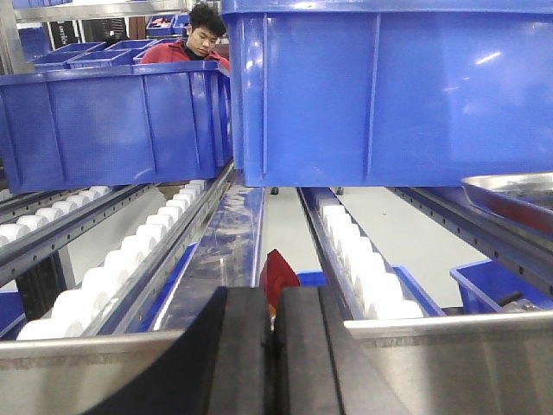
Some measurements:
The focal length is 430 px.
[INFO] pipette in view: no
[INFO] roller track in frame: yes
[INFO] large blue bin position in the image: (389,86)
